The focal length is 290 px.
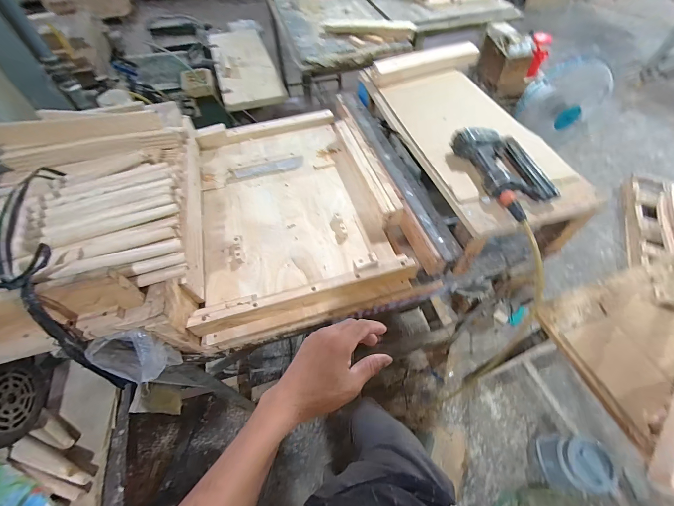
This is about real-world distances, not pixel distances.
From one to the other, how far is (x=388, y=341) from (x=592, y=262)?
135.8 cm

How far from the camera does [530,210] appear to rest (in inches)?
25.66

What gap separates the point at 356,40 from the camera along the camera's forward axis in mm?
1411

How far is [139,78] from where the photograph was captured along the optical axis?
4.499 feet

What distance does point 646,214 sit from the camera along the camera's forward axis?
5.976 feet

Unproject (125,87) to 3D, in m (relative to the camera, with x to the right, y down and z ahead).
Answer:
(-0.969, -0.757, 1.313)

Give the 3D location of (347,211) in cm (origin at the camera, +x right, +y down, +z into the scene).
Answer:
(3.2, -12.4, 85.4)

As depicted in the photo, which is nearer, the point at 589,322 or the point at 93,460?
the point at 93,460

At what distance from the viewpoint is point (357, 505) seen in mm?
397

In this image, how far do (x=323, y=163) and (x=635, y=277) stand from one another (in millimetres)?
961

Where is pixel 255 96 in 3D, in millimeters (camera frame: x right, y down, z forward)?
(-456, -867, 1592)

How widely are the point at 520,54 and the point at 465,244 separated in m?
1.726

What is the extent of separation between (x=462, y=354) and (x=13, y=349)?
5.151 feet

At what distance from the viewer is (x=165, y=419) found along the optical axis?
4.277ft

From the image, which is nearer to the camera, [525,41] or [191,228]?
[191,228]

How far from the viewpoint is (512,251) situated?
824 millimetres

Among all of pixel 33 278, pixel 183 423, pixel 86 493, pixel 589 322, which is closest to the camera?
pixel 33 278

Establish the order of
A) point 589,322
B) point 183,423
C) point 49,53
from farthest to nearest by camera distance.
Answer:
1. point 183,423
2. point 49,53
3. point 589,322

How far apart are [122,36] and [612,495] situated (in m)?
3.486

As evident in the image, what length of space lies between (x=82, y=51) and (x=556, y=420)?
2894mm

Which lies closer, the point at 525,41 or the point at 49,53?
the point at 49,53

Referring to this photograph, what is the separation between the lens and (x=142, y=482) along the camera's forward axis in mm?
1184

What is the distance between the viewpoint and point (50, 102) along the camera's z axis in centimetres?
103.1
